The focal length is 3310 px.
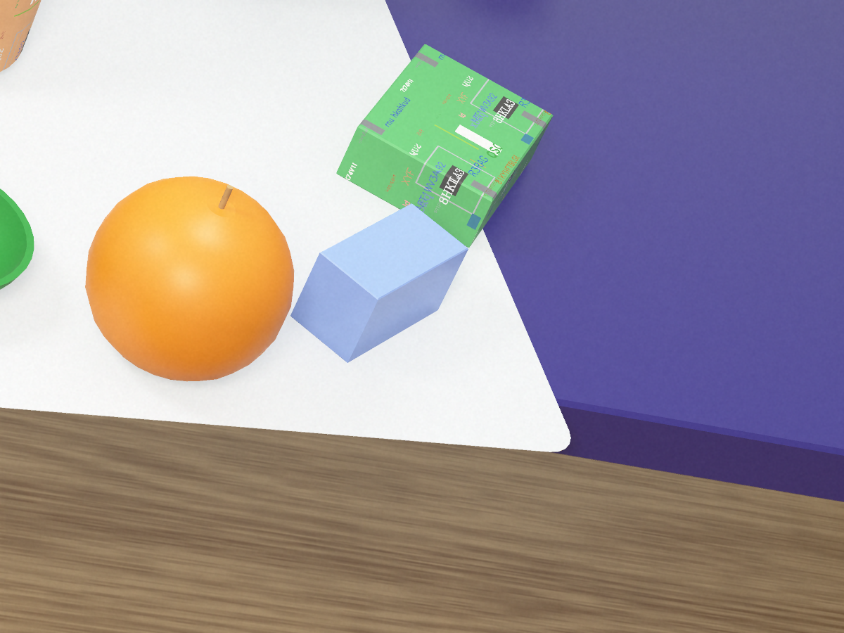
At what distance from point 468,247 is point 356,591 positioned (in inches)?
36.02

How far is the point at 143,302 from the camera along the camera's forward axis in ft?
4.087

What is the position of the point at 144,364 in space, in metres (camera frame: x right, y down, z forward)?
(-0.106, 0.018, 1.266)

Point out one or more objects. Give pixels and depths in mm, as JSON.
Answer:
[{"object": "box", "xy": [444, 143], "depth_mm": 1434}]

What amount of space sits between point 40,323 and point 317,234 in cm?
15.7

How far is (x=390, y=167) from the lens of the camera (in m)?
1.425

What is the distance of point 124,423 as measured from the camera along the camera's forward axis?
7.740 ft

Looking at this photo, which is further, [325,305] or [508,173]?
[508,173]

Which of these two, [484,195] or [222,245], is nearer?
[222,245]

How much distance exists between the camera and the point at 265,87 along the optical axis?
1.467 meters

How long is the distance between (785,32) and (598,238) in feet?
0.830

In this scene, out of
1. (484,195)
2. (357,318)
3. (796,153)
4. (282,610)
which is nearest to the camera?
(357,318)

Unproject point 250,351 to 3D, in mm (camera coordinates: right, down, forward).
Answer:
(-65, 13, 1266)

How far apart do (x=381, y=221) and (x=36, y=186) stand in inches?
5.58

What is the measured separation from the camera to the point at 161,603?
223.5cm

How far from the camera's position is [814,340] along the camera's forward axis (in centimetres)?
147.8

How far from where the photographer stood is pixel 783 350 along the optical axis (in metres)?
1.464

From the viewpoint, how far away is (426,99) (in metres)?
1.455
